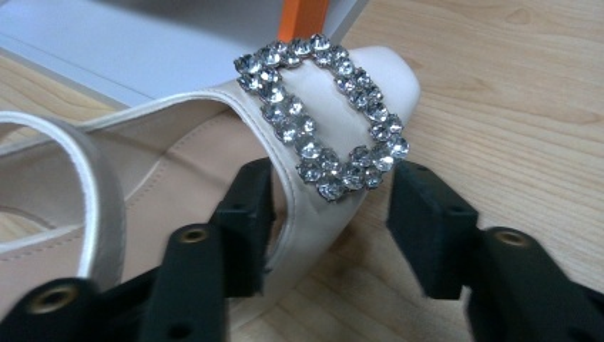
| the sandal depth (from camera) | 13.2 centimetres. |
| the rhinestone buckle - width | 5.2 centimetres. |
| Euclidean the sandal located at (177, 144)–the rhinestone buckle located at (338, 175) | 7.9 centimetres. |
